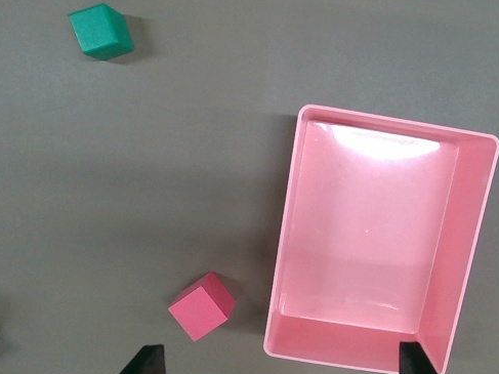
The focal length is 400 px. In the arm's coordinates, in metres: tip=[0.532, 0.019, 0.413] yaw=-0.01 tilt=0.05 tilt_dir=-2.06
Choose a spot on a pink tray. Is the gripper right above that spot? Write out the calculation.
Pink tray: pixel (386, 196)
Where the gripper would land: (305, 200)
Gap right in the image ≈ 0.117 m
Gap up in the image ≈ 0.005 m
Image right, in the arm's axes = (cos(yaw), sin(yaw)) = (cos(-0.01), sin(-0.01)) = (1.000, -0.010)
Image up, in the arm's axes = (-sin(yaw), cos(yaw)) = (0.010, 1.000)
Move = gap right × image right + gap up × image up = 0.117 × (1.000, -0.010) + 0.005 × (0.010, 1.000) = (0.117, 0.004) m
New position = tip + move = (0.532, 0.019) + (0.117, 0.004) = (0.649, 0.023) m
Length of the move = √(0.117² + 0.004²) = 0.117 m
Lined up (within 0.02 m)? 0.117 ≥ 0.02, so no
